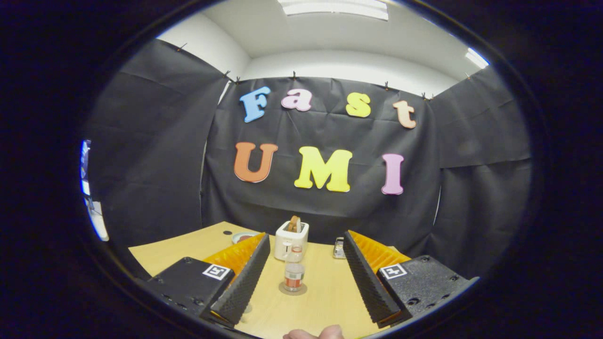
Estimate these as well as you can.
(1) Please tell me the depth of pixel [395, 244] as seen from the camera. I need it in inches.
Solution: around 32.2in
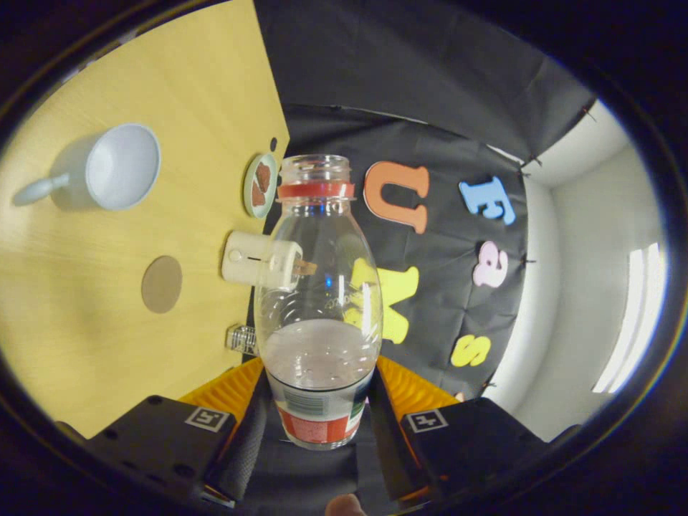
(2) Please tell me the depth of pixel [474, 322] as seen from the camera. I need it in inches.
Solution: around 40.4in
